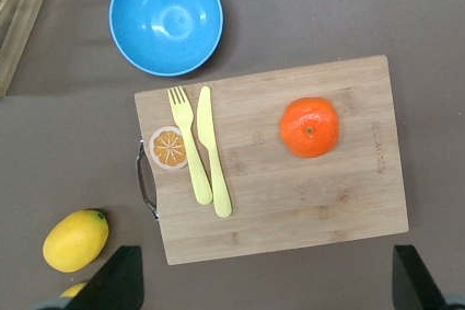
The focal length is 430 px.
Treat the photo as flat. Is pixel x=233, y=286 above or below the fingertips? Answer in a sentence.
Pixel x=233, y=286 appears below the fingertips in the photo.
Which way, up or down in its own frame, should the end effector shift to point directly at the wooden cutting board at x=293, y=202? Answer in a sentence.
It's down.
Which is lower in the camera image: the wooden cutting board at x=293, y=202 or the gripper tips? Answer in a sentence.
The gripper tips are lower in the camera image.
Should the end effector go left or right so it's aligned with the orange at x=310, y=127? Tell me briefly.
Right, as far as I can tell.
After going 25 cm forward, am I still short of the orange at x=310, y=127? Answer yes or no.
Yes.
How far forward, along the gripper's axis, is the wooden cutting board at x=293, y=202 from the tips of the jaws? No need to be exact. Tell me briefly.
39 cm ahead.
